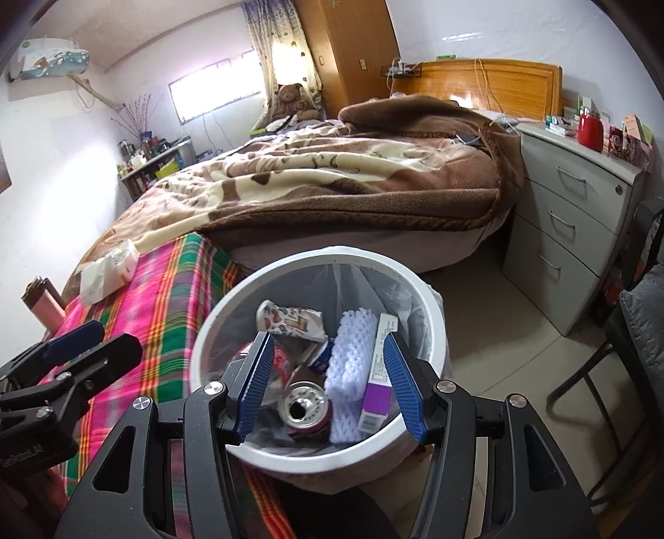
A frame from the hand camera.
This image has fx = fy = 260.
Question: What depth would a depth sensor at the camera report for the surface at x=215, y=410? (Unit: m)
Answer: 0.07 meters

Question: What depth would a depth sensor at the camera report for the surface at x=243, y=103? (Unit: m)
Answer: 2.05 meters

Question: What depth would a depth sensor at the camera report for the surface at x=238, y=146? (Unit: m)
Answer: 2.28 meters

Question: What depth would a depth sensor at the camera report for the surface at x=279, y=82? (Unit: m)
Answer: 1.92 meters

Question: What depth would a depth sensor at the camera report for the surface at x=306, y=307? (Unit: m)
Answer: 0.32 meters

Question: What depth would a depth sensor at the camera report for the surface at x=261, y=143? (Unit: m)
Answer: 1.37 meters

